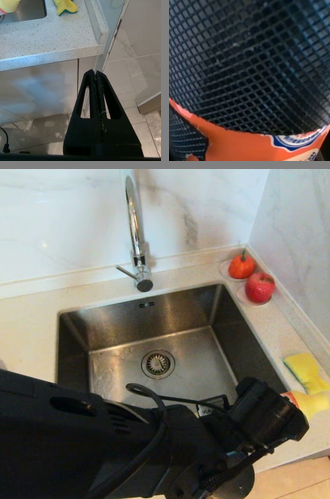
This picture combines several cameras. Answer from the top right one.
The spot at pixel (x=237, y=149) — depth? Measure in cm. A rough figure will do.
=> Roughly 7 centimeters from the viewpoint.
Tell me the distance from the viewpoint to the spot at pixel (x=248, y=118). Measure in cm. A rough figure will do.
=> Roughly 7 centimeters from the viewpoint.
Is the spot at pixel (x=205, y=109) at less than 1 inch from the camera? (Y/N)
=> N
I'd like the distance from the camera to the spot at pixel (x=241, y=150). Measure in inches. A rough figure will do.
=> Somewhere near 3 inches.
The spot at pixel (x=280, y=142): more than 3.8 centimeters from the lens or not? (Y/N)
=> Y
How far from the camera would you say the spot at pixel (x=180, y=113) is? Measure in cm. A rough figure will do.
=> Around 7 centimeters.
